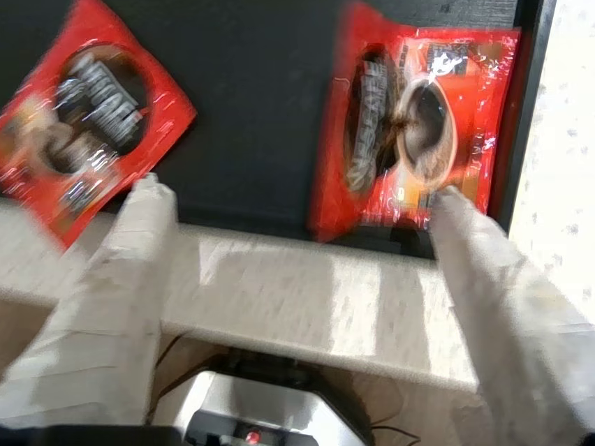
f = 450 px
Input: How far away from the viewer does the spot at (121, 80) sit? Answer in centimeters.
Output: 16.8 centimeters
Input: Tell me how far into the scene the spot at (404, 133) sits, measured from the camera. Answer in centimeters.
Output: 15.3 centimeters
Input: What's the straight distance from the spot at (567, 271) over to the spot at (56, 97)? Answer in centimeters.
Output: 19.7 centimeters
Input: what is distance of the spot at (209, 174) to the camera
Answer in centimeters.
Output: 17.3 centimeters
